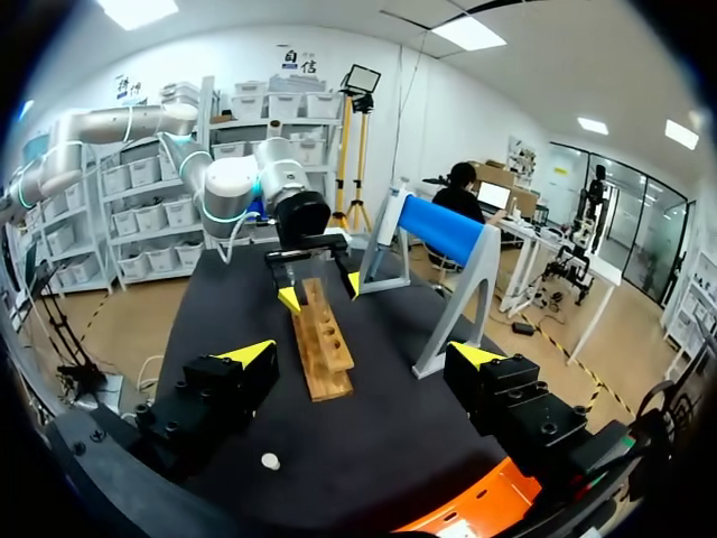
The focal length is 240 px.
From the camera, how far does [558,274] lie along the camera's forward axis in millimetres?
2306

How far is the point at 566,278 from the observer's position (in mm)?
2223

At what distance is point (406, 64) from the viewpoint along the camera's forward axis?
2.106 metres

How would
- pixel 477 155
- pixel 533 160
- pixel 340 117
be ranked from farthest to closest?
pixel 533 160, pixel 477 155, pixel 340 117

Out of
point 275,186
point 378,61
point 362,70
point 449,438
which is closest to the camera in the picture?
point 449,438

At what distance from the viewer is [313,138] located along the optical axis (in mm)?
1643

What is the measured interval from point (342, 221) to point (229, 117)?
1.352m

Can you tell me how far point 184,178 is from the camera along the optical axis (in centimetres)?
43.8

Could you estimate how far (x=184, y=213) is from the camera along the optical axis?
5.010 feet

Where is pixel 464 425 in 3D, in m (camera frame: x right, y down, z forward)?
(0.161, 0.259, 0.283)

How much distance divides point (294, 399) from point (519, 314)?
6.911 feet

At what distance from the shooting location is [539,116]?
3.083 m

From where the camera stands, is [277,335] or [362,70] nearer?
[277,335]

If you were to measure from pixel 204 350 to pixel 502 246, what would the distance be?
12.655 ft

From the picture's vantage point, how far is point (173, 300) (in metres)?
1.520

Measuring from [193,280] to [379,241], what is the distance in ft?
1.844

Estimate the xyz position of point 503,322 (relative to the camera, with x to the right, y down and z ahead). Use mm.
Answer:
(1167, 504, 1668)

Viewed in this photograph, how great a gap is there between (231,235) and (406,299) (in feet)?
1.468

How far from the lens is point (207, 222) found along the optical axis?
408 mm

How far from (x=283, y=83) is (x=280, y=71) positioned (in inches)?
6.35

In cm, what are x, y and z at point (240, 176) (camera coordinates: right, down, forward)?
(-22.4, -15.5, 37.2)

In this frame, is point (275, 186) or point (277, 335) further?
point (277, 335)

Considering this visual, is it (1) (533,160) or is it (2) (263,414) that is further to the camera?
(1) (533,160)
